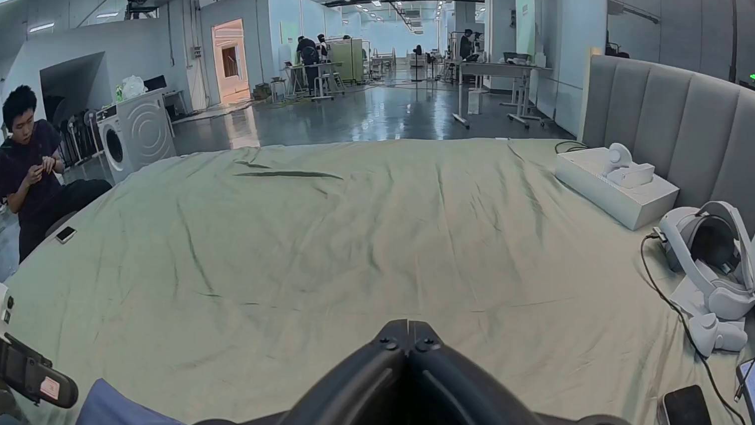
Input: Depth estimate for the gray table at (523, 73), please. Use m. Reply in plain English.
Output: Roughly 3.020 metres.
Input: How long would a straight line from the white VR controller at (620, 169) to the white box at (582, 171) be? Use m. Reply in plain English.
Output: The distance is about 0.095 metres.
